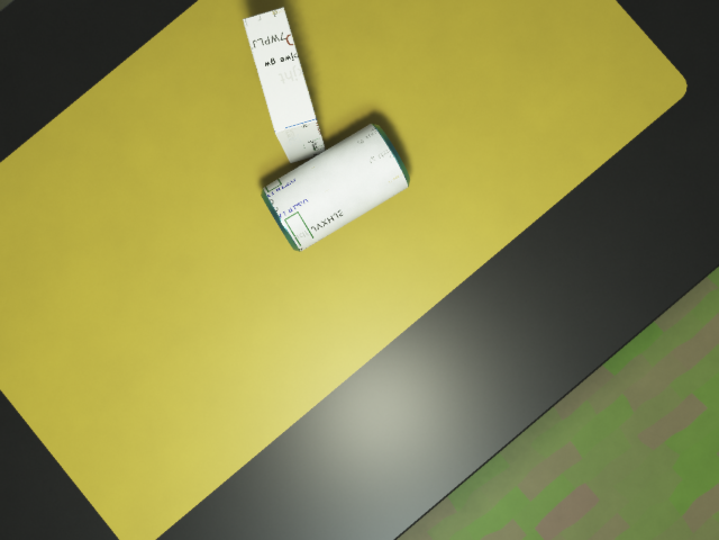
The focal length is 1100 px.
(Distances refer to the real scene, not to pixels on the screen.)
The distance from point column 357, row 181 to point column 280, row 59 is 13.0 cm.
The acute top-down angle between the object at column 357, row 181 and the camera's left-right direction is 31 deg.
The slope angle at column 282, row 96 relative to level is 0 deg.
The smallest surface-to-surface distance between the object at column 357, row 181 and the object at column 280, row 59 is 0.5 cm.
